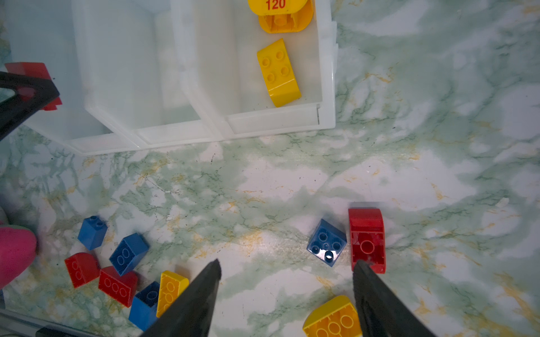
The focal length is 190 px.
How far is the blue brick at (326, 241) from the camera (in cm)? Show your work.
Actual size ≈ 3.6 cm
Opposite edges: (317, 257), (336, 228)
Size in pixels = √((336 - 317)² + (257 - 228)²) = 35 px
Distance = focal length · actual size / size in pixels = 190 · 3.6 / 35 = 19.5 cm
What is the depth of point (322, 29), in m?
0.133
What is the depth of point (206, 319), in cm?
8.0
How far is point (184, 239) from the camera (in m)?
0.274
